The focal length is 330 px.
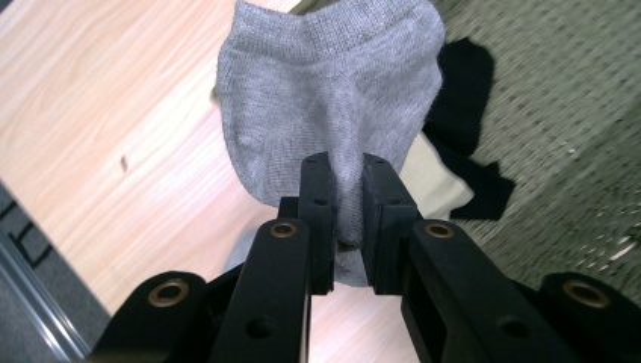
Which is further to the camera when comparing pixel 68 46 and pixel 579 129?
pixel 68 46

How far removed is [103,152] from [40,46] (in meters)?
0.135

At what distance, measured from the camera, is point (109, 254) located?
326mm

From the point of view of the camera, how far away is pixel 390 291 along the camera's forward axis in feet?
0.293

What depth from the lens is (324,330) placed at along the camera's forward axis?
0.305 metres

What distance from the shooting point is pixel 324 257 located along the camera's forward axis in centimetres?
8.5

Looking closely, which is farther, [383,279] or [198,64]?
[198,64]

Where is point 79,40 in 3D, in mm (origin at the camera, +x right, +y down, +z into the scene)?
(-252, -148, 339)

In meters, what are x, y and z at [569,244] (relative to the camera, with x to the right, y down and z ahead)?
(0.208, 0.052, 0.272)

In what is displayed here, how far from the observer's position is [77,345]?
977 millimetres

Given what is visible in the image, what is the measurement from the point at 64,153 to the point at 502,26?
17.60 inches

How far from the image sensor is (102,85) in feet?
1.099

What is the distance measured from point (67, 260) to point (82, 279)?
0.081 feet

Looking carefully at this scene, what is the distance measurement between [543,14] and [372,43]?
27.7cm

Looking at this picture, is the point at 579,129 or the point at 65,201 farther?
the point at 65,201

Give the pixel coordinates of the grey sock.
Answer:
(331, 99)

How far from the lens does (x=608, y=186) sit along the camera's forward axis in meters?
0.284

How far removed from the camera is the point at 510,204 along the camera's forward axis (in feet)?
0.954
